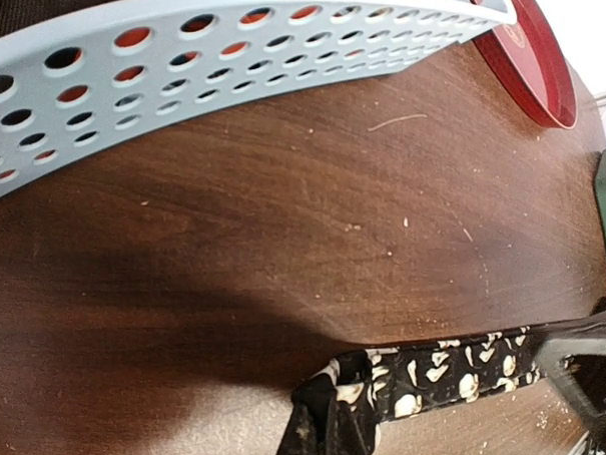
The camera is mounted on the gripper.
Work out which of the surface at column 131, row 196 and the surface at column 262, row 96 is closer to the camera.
the surface at column 131, row 196
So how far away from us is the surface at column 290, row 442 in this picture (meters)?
roughly 0.068 m
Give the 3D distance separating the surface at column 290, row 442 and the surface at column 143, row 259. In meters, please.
roughly 0.084 m
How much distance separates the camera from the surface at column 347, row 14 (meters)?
roughly 0.086 m
